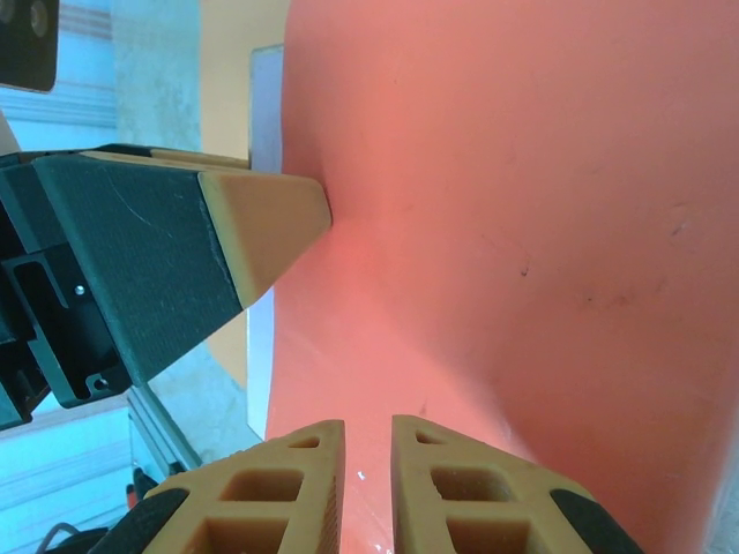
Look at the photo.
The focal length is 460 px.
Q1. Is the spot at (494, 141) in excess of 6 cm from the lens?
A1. yes

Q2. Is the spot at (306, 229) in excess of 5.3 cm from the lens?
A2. yes

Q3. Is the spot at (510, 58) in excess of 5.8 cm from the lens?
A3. yes

